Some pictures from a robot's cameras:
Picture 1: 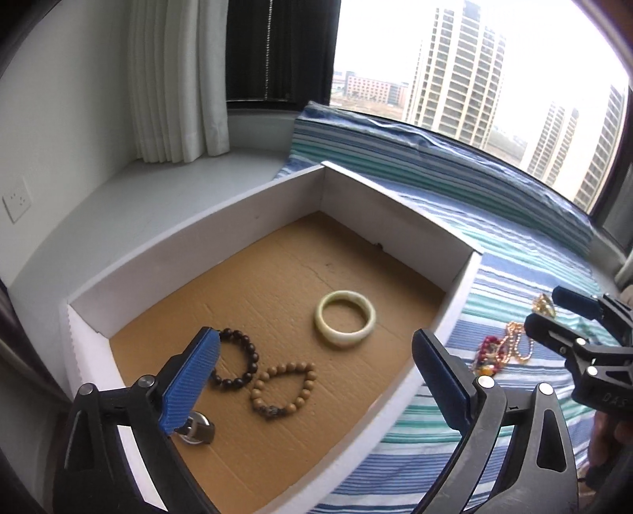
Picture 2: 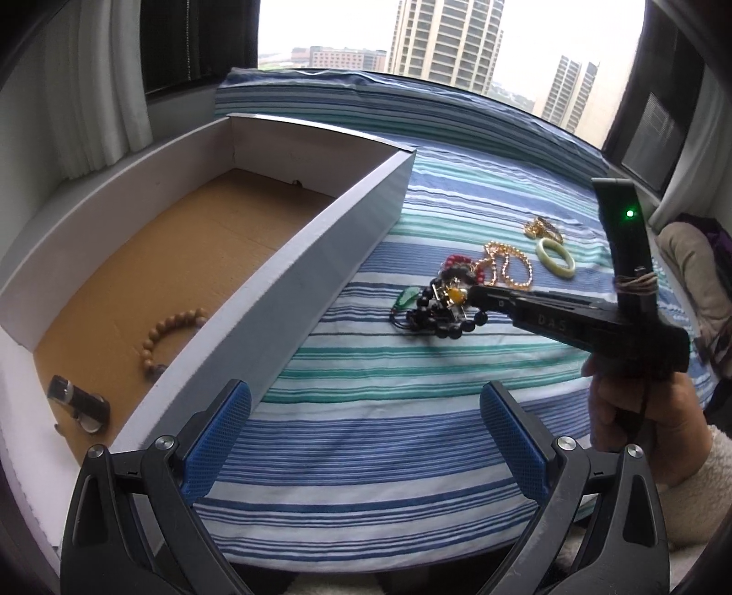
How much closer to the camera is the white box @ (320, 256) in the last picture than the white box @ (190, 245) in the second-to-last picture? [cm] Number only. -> 10.6
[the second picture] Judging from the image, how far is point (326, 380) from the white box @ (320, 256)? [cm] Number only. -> 10.0
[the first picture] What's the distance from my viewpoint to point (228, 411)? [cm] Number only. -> 21.8
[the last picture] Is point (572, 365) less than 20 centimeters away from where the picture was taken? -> Nope.
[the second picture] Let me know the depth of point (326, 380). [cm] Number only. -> 22.4
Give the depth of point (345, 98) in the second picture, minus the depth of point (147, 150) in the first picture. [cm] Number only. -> -8.1
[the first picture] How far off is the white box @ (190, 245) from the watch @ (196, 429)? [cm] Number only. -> 23.0
